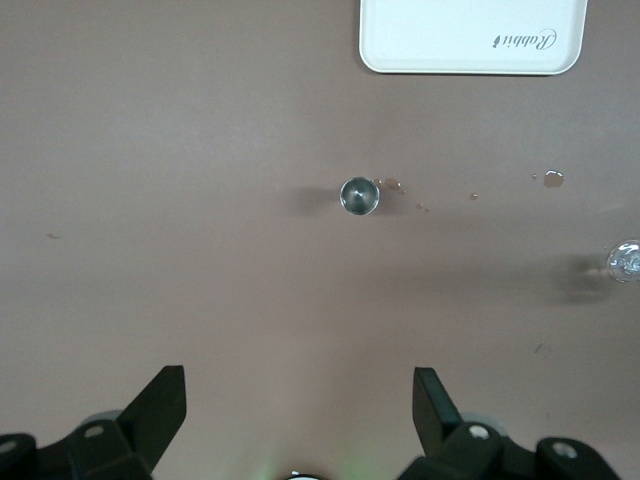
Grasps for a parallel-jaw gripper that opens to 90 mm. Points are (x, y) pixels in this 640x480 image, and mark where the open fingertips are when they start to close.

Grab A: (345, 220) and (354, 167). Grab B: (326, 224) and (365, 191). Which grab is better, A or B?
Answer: A

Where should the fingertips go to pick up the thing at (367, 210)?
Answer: [[340, 213], [377, 177]]

